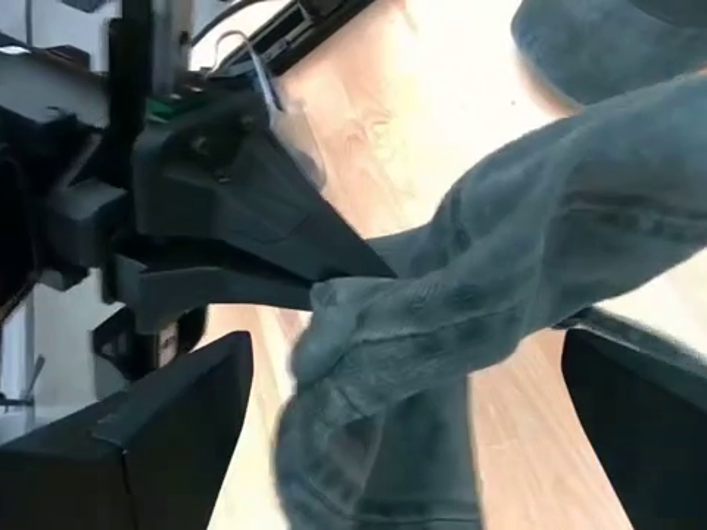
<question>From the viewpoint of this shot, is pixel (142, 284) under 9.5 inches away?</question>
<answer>yes</answer>
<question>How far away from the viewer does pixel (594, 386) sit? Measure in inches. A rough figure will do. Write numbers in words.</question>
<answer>four inches</answer>
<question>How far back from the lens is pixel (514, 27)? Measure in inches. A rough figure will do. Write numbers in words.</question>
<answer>sixteen inches</answer>
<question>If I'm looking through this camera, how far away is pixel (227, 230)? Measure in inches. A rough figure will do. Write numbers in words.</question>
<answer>five inches</answer>
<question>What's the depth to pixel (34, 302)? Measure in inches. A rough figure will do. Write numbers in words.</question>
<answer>ninety-two inches</answer>
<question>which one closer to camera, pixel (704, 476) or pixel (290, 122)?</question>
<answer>pixel (704, 476)</answer>
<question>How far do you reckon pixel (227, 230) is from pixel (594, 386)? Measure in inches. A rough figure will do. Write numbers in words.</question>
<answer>four inches</answer>
